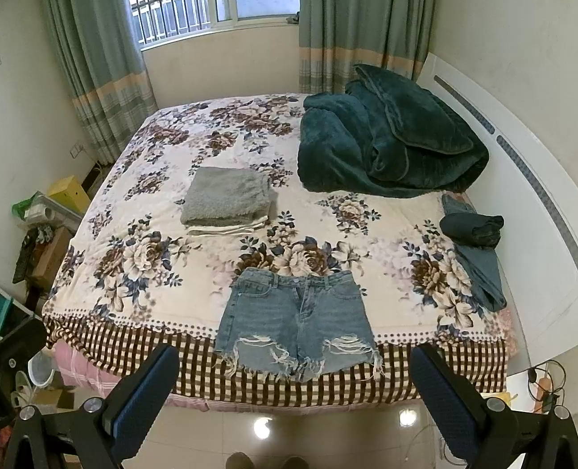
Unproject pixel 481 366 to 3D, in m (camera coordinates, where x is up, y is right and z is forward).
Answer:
(-0.391, 0.602, 0.624)

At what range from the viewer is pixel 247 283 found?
812mm

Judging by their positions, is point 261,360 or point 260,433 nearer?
point 261,360

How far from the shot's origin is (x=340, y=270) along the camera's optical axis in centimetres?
85.9

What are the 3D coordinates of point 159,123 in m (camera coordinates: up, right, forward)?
(0.761, -0.847, 1.576)

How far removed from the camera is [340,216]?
1008mm

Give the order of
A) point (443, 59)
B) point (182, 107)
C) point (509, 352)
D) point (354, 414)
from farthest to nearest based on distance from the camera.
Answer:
1. point (182, 107)
2. point (443, 59)
3. point (354, 414)
4. point (509, 352)

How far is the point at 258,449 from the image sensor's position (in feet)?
2.857

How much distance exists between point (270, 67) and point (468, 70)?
128.3 centimetres

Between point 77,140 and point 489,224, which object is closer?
point 489,224

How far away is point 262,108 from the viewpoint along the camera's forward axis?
152.9 centimetres

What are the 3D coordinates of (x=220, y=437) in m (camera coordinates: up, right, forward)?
(-0.848, -0.298, 0.902)

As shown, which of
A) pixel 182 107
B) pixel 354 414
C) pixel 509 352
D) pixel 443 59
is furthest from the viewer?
pixel 182 107

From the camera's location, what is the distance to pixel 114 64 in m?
1.459

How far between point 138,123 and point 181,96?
0.425m

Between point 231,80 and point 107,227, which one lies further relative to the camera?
point 231,80

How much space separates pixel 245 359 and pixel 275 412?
18.2 cm

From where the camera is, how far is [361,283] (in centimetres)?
82.5

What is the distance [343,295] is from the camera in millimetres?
789

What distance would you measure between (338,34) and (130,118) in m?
1.663

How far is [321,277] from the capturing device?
2.751ft

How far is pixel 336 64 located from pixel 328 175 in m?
1.128

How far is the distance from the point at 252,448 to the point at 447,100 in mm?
2010
